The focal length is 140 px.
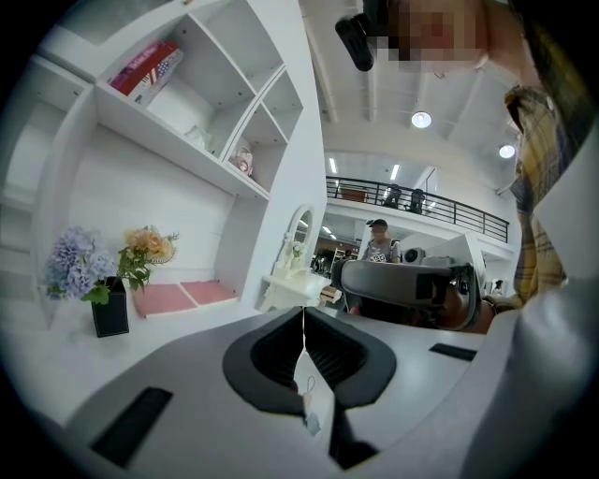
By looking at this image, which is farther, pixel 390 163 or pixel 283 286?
pixel 390 163

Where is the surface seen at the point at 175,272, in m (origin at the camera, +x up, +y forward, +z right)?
(-0.151, 0.494, -0.542)

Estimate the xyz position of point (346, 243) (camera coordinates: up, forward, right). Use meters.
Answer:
(-0.184, 4.707, 1.622)

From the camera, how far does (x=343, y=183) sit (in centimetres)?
423.7

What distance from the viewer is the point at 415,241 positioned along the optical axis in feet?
12.97

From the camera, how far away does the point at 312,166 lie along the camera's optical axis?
1.54m

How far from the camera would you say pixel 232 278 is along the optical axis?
64.2 centimetres

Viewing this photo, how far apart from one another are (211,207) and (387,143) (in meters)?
5.49

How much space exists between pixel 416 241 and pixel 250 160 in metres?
5.30

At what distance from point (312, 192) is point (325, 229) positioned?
320.1 centimetres

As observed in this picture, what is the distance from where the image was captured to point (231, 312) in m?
0.50

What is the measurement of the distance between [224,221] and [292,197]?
2.469 ft

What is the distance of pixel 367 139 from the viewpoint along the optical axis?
3.96 metres

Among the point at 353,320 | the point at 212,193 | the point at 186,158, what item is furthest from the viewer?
the point at 212,193

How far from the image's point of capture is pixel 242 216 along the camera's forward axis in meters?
0.67

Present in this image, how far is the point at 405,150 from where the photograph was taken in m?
3.54
